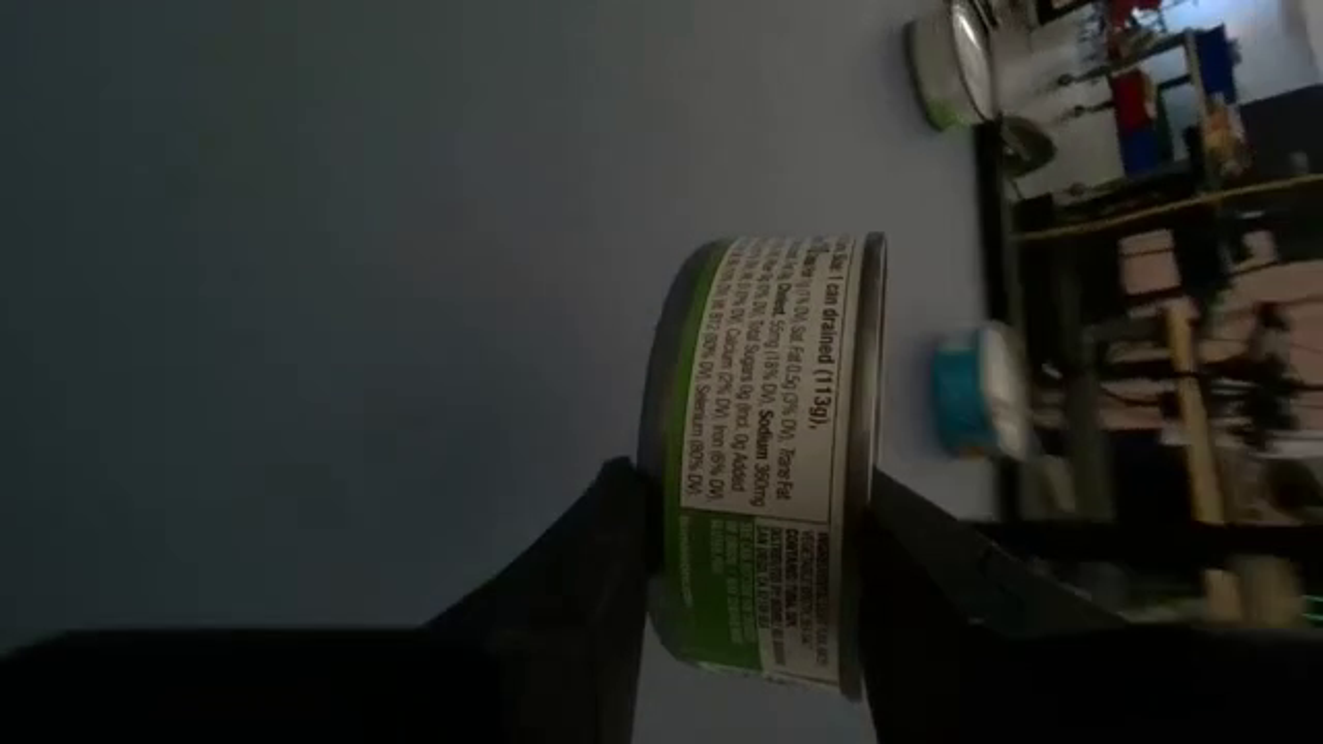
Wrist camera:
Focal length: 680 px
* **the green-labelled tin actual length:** 68 millimeters.
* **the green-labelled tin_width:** 33 millimeters.
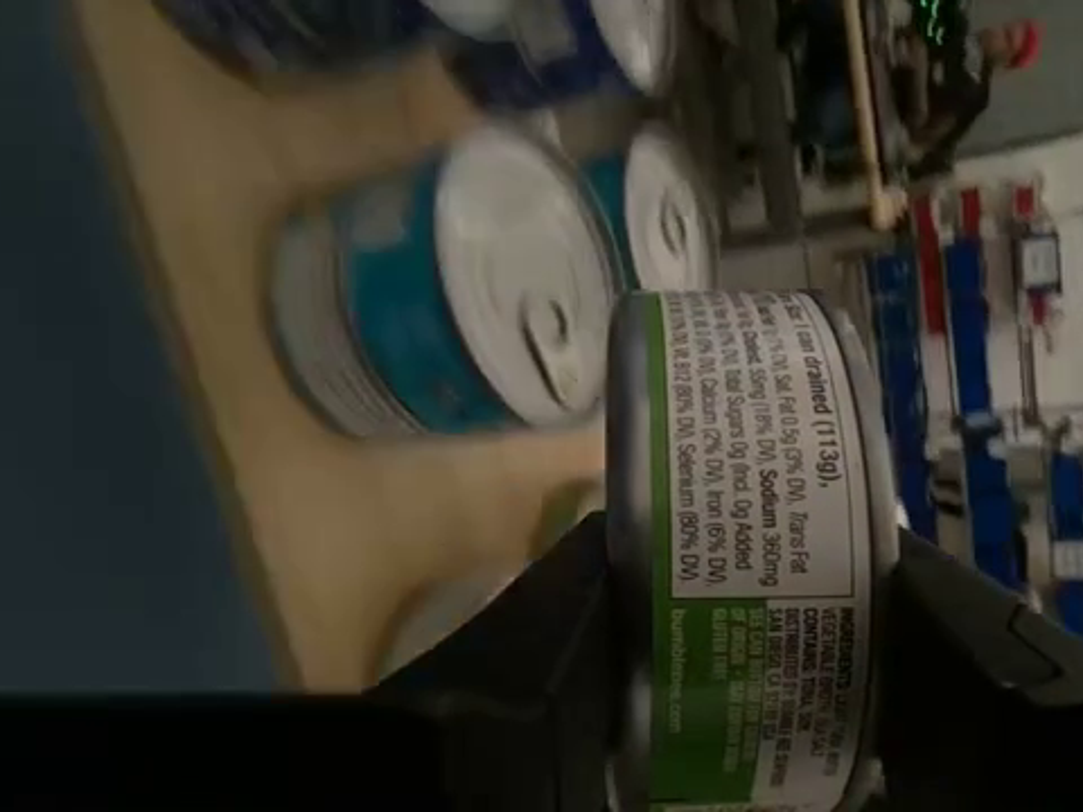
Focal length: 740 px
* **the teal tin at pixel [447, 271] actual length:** 100 millimeters.
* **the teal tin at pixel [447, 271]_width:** 67 millimeters.
